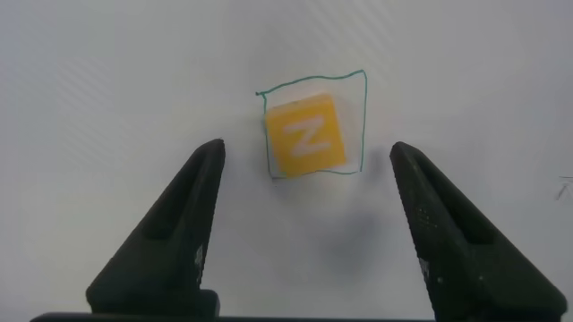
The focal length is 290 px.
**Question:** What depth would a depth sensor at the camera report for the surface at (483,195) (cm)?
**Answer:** 15.5 cm

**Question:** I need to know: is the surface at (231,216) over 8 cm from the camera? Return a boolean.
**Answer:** true

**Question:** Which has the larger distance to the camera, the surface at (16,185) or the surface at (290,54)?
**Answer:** the surface at (16,185)

